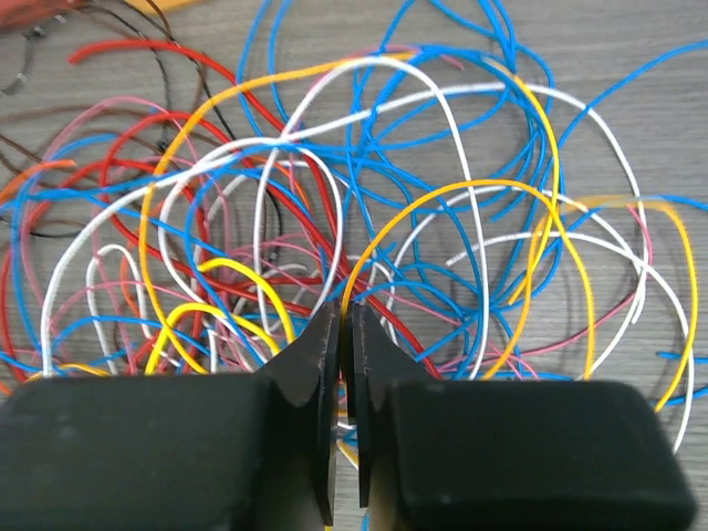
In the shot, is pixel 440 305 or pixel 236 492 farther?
pixel 440 305

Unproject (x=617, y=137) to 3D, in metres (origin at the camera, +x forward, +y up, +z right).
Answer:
(0.187, 0.056, 0.115)

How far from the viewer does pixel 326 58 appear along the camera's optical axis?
0.204m

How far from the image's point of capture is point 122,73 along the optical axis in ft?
0.706

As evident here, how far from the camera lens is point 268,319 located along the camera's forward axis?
0.192 meters

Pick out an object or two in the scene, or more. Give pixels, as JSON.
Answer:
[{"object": "orange cable", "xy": [476, 185]}]

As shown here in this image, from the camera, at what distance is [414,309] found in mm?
193

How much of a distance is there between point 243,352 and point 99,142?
0.129 metres

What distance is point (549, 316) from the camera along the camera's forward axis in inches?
7.38

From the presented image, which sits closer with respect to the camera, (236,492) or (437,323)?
(236,492)

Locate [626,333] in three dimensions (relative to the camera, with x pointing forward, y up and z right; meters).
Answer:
(0.183, -0.029, 0.116)

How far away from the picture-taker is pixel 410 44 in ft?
0.655

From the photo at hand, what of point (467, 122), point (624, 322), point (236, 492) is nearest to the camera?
point (236, 492)

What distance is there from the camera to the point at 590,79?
190mm

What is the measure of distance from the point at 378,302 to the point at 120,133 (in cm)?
15.3

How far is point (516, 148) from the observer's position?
192 mm

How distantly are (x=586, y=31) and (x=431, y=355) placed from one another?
6.28 inches

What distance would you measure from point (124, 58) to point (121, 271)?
0.109 meters
